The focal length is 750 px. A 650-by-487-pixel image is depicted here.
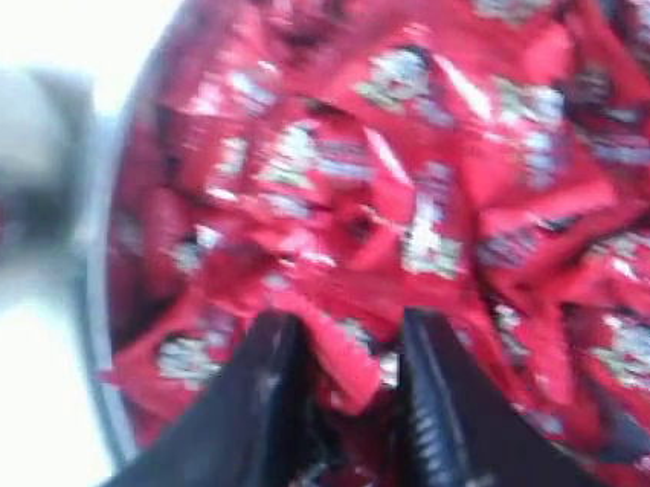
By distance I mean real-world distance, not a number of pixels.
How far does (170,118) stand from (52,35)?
60 mm

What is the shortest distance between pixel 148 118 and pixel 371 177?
5.7 centimetres

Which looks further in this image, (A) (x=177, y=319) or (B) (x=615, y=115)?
(A) (x=177, y=319)

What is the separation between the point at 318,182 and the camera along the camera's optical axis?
0.551 feet

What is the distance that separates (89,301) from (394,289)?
77 mm

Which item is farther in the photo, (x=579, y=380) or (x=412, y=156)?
(x=579, y=380)

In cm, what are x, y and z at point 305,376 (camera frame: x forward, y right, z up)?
(11.0, -0.3, -1.9)

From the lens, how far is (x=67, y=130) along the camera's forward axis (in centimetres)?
20.7

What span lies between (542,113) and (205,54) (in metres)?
0.075

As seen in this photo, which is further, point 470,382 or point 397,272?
point 397,272

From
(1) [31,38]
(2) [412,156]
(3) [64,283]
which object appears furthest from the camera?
(3) [64,283]

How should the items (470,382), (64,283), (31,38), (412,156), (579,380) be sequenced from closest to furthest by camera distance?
(470,382) → (412,156) → (579,380) → (31,38) → (64,283)

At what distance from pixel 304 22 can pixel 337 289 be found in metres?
0.060

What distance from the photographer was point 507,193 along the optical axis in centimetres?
15.6

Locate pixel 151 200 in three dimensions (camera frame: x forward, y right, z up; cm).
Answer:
(19.5, -4.4, 1.1)

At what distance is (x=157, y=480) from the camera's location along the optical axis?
7.5 centimetres

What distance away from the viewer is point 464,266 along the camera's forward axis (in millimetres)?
161

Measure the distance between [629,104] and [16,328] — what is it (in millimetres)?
196

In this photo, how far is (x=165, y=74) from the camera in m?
0.174

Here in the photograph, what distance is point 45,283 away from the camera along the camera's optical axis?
242mm

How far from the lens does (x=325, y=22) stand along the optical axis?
0.164 meters

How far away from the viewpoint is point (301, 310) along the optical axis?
113mm

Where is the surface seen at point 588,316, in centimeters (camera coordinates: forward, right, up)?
(17.8, 6.2, -1.7)
